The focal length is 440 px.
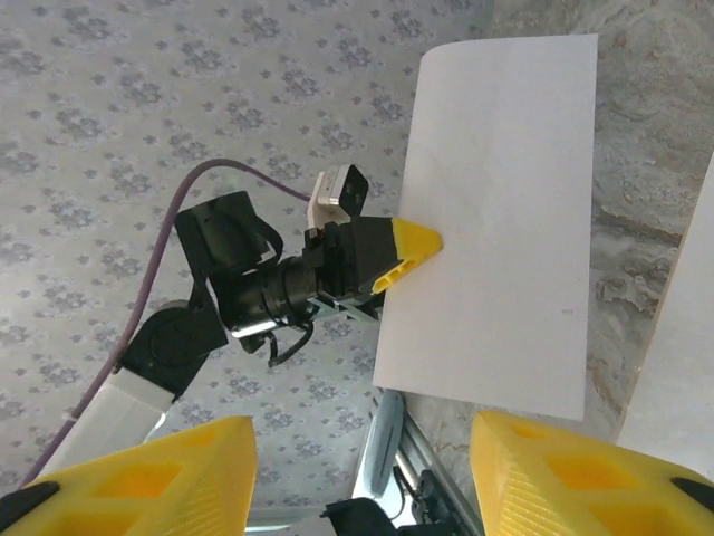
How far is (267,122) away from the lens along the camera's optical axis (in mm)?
594

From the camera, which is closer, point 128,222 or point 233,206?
point 233,206

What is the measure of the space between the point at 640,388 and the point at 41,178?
673 mm

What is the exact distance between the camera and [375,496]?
63.9 centimetres

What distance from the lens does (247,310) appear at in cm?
37.2

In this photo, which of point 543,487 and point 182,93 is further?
point 182,93

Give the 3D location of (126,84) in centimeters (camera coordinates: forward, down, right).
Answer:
(53.7, -22.9, -28.9)

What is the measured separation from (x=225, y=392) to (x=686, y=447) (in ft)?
1.951

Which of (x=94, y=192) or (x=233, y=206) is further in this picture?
(x=94, y=192)

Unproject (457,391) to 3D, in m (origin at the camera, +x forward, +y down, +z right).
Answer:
(0.297, 0.084, 0.068)

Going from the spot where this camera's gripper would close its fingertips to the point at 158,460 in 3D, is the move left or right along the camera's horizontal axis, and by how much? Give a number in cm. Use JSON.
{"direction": "left", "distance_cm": 3.4}

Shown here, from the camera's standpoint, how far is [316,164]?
62.7cm

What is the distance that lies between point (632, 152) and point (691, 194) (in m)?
0.065

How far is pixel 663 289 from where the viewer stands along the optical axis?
1.000ft

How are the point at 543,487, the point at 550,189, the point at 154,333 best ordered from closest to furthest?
the point at 543,487
the point at 550,189
the point at 154,333

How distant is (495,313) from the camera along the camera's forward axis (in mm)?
300

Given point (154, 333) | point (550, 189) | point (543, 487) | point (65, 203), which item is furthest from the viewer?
point (65, 203)

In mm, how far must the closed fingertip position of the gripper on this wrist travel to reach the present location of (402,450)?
599

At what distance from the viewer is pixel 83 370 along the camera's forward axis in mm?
620

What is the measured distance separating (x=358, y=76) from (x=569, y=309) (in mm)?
461

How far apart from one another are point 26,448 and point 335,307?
1.947ft

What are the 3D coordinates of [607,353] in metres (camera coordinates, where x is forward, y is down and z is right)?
(0.340, 0.067, 0.196)

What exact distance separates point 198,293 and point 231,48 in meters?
0.360

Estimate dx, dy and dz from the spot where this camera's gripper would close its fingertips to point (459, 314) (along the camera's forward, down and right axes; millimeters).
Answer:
(216, -3, 70)

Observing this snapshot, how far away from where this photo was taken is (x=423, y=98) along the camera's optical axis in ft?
1.230

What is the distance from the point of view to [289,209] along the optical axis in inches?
24.98

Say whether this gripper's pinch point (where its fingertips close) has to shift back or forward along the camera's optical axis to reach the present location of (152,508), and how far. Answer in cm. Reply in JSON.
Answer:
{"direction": "back", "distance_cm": 3.6}
